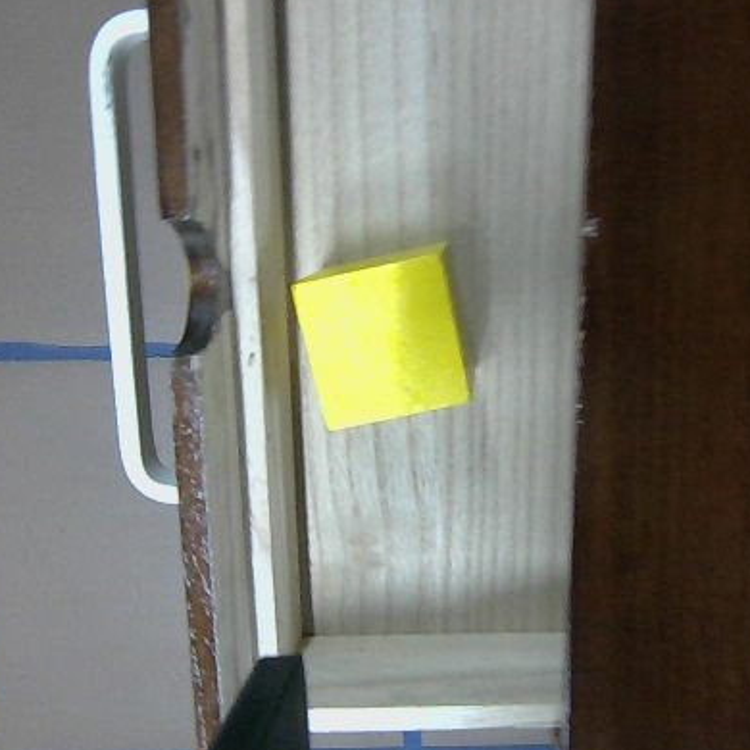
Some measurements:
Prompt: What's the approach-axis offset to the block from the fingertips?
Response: Roughly 0.135 metres ahead of the tips.

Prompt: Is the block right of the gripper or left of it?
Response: Left for the block.

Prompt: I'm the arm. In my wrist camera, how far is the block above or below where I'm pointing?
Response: Shift 0.050 metres up to line up.

